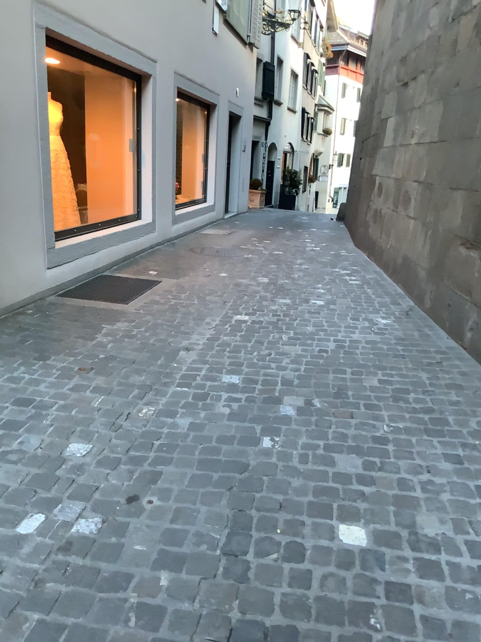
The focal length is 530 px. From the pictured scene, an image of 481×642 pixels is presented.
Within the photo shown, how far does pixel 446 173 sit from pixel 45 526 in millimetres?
3863

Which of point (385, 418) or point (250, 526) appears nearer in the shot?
point (250, 526)

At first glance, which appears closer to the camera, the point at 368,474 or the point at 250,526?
the point at 250,526

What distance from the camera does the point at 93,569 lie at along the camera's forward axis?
1641mm

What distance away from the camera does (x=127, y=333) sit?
3.69 metres

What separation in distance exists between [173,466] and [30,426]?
73 centimetres

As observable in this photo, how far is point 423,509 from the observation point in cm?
193

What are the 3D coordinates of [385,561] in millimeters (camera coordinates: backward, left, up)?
(-1680, -461, -781)

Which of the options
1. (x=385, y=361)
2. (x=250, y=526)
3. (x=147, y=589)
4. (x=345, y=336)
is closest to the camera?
(x=147, y=589)

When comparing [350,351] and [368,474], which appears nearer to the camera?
[368,474]

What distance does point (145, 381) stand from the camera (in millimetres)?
2969

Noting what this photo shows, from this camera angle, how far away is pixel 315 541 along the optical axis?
1.76 meters

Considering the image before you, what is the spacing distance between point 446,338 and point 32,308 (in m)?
3.07

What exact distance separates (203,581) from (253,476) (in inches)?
22.6

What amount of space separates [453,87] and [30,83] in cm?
325

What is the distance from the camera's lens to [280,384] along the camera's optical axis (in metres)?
2.98

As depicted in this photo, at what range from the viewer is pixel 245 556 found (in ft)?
5.55

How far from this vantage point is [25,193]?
12.8 ft

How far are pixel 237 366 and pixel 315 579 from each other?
5.56ft

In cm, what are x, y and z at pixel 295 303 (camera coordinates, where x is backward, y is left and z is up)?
(-455, -48, 9)

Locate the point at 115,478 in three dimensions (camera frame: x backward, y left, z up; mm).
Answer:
(-2094, 489, -648)

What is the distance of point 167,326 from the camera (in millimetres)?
3881

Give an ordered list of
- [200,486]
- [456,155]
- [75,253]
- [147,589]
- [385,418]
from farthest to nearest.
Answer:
[75,253]
[456,155]
[385,418]
[200,486]
[147,589]
